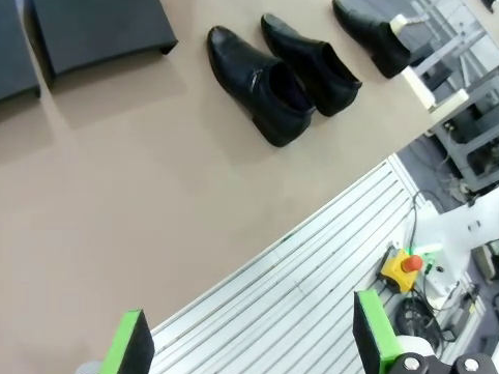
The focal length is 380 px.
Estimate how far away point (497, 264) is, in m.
2.279
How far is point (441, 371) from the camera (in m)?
0.106
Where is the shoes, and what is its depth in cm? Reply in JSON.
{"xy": [259, 83], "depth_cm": 60.8}
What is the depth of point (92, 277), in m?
0.463
